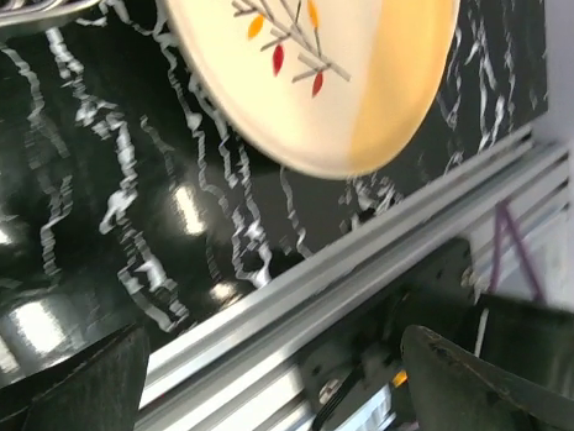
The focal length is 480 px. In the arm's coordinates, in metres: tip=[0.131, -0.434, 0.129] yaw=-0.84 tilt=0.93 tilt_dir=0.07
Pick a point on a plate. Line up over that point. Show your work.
Plate: pixel (322, 69)
Where the gripper would land: (129, 282)
Offset right in the picture ≈ 0.090 m
Offset up in the picture ≈ 0.107 m
Picture right, in the arm's axes = (cos(yaw), sin(yaw)) = (cos(-0.84), sin(-0.84)) = (0.667, -0.745)
Picture up, in the arm's axes = (-sin(yaw), cos(yaw)) = (0.745, 0.667)
Move = offset right × picture right + offset up × picture up = 0.090 × (0.667, -0.745) + 0.107 × (0.745, 0.667) = (0.140, 0.004) m
Goal = tip + move = (0.131, -0.434) + (0.140, 0.004) = (0.271, -0.430) m
Distance to move = √(0.140² + 0.004²) = 0.140 m
Lined up before the move (within 0.02 m)? 0.140 ≥ 0.02, so no
